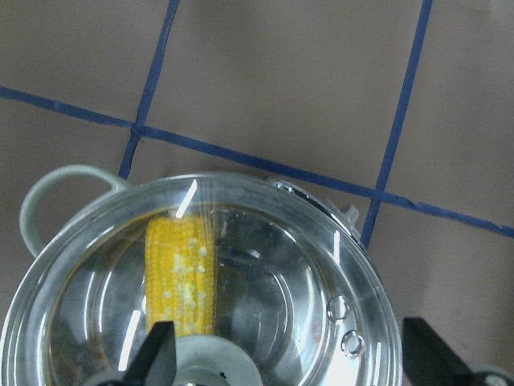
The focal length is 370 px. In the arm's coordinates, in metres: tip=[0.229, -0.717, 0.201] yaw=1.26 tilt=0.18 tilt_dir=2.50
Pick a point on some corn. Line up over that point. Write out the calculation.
Corn: pixel (179, 244)
Going straight down, the gripper lands at: (262, 272)
Error right in the image ~ -0.059 m
Error up in the image ~ 0.030 m
Image right, in the arm's axes = (cos(yaw), sin(yaw)) = (cos(1.26), sin(1.26)) = (0.306, 0.952)
Image up, in the arm's axes = (-sin(yaw), cos(yaw)) = (-0.952, 0.306)
Move = error right * image right + error up * image up = -0.059 * (0.306, 0.952) + 0.030 * (-0.952, 0.306) = (-0.047, -0.047) m
Goal = tip + move = (0.229, -0.717) + (-0.047, -0.047) = (0.182, -0.764) m
Distance to move = sqrt((-0.047)**2 + (-0.047)**2) = 0.066 m
Lined up already (within 0.02 m)? 0.066 >= 0.02, so no
